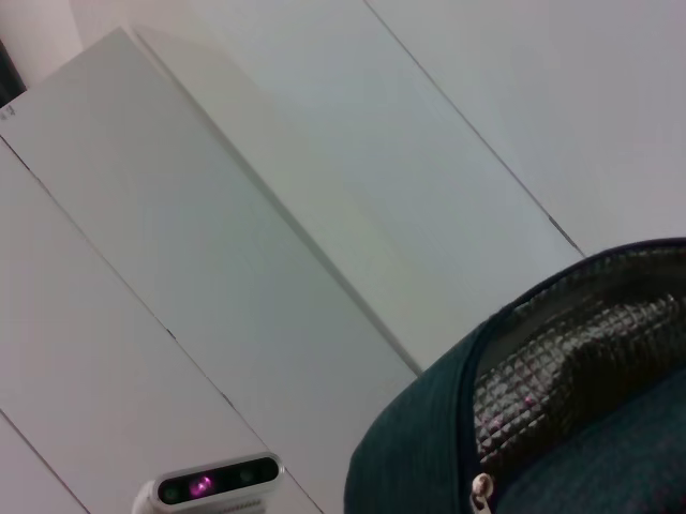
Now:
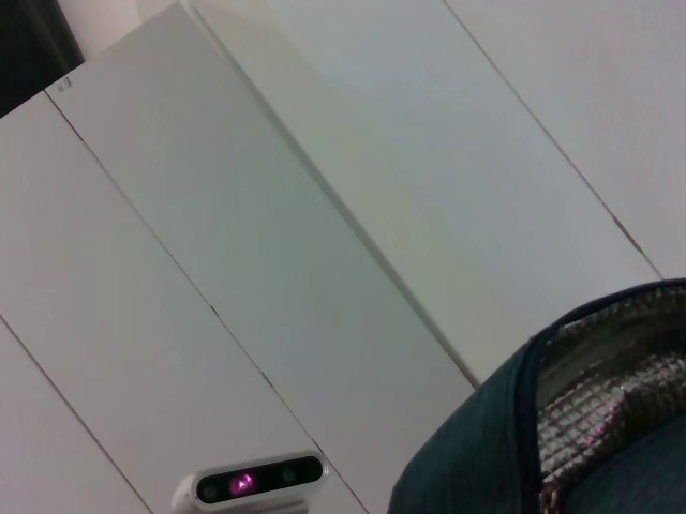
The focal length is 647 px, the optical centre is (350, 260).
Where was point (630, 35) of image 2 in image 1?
[545, 41]
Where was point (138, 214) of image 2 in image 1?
[88, 239]
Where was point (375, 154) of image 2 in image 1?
[322, 167]
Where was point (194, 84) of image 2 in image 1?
[139, 106]
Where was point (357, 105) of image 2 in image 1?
[301, 120]
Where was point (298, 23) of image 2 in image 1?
[239, 42]
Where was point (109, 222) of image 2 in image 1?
[59, 248]
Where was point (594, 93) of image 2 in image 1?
[518, 97]
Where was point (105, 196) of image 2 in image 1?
[53, 222]
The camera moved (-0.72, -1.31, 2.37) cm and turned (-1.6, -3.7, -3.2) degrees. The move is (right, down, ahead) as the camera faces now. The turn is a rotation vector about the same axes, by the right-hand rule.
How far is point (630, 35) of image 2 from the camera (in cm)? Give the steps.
Match in image 1: (545, 41)
Lens distortion: small
Corrected for the turn = (545, 41) rotated by (1.6, 3.7, 3.2) degrees = (607, 28)
Disparity in x = 607 - 630 = -23 px
Pixels from centre = 607 - 350 = 257 px
Depth = (focal length × move right - pixels from centre × move ahead) / disparity = (647 × (-0.72) - 257 × 2.37) / (-23) = (-465.84 - 609.09) / (-23) = -1074.93 / (-23) = 46.7 cm
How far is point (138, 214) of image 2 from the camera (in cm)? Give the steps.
Match in image 1: (88, 239)
Lens distortion: small
Corrected for the turn = (88, 239) rotated by (1.6, 3.7, 3.2) degrees = (137, 208)
Disparity in y = 208 - 214 = -6 px, too small to triangulate
Depth ≈ 128.3 cm
